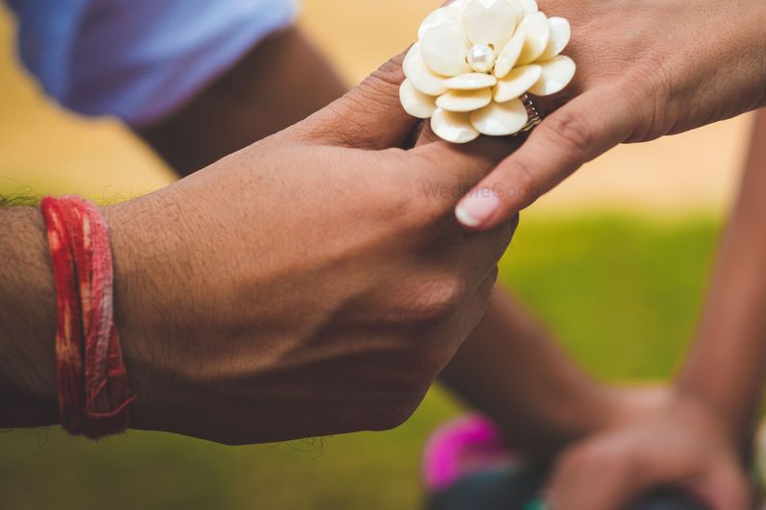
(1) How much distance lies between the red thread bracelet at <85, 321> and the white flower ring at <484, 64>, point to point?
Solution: Around 12.5 cm.
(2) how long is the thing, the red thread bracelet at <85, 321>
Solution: I'd guess 6.3 cm.
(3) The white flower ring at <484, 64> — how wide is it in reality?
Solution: About 5.0 cm, judging by the image.
